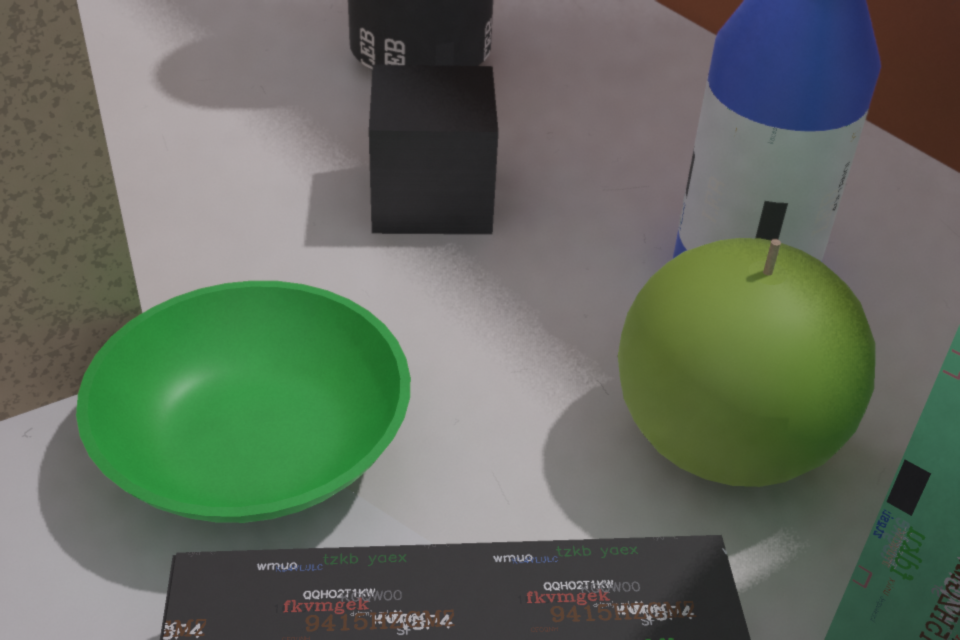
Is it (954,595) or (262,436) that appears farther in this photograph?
(262,436)

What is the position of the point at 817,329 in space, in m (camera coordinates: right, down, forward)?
(0.087, 0.002, 0.297)

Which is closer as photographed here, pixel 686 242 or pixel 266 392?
pixel 266 392

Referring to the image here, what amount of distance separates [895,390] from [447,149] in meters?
0.167

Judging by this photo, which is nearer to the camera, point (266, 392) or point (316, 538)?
point (316, 538)

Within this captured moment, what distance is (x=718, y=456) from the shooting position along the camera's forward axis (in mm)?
305

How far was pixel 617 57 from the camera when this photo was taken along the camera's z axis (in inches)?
20.45

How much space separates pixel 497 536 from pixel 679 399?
0.064 m

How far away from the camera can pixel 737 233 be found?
371 millimetres

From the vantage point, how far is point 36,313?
32.6 centimetres

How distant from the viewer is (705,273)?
1.012 feet

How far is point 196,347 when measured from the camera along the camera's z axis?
0.352 m

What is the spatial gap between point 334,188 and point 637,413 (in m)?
0.171

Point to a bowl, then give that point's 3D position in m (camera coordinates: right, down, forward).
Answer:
[243,400], at (-0.071, 0.024, 0.347)

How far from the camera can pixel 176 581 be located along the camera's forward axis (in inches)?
10.56

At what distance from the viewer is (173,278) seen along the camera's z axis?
0.394 metres

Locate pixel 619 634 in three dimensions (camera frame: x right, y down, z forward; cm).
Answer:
(3.2, 7.1, 26.2)

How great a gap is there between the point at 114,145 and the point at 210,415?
16.0cm
